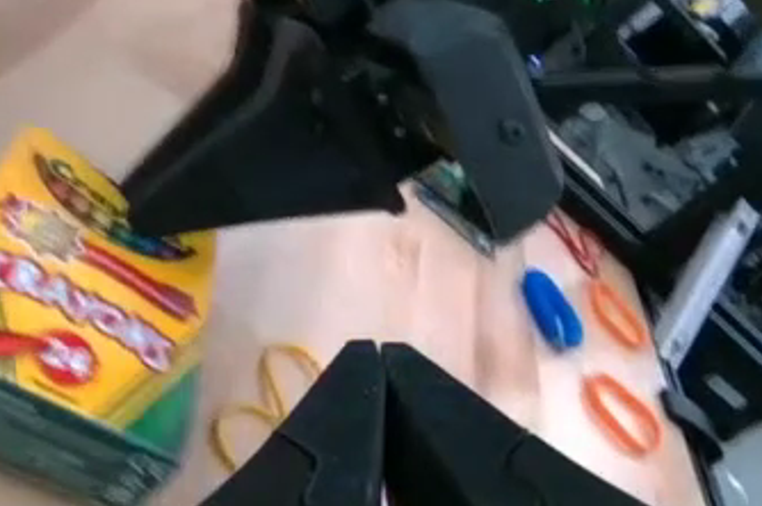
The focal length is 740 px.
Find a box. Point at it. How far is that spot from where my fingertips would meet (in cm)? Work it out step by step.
Where the fingertips would meet: pixel (382, 382), depth ~ 11.0 cm
Box: pixel (42, 356), depth ~ 17.7 cm
Ahead = object depth - fingertip depth = 17.7 - 11.0 = 6.7 cm
Right of the fingertips ~ -7.5 cm
Down from the fingertips ~ 0.6 cm
Total distance = sqrt(ahead**2 + right**2 + down**2) = sqrt(6.7**2 + (-7.5)**2 + 0.6**2) = 10.1 cm
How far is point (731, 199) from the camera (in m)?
0.603
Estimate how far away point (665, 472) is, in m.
0.436
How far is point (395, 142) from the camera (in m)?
0.202
